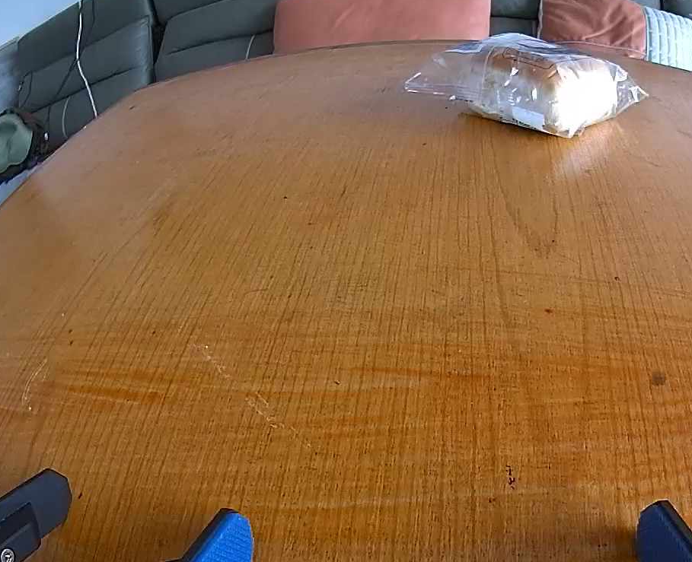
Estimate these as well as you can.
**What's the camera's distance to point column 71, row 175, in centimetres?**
35.2

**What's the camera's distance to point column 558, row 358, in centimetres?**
12.9

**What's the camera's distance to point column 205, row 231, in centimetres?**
21.7

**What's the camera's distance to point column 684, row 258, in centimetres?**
15.5

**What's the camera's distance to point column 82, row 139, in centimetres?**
43.9

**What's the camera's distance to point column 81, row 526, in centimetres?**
11.4

